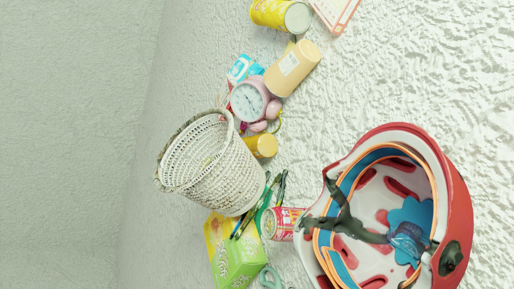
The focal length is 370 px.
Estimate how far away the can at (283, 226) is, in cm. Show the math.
Edge pixels: (264, 210), (305, 210)
Physical span ≈ 8.0 cm
Span in the image = 305 − 264 = 41 px
Distance from the camera = focal length × physical span ÷ span in the image = 370 × 8.0 ÷ 41 = 72.2 cm
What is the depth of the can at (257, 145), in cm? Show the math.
Edge pixels: (243, 140), (277, 140)
Physical span ≈ 8.7 cm
Span in the image = 277 − 243 = 34 px
Distance from the camera = focal length × physical span ÷ span in the image = 370 × 8.7 ÷ 34 = 94.7 cm
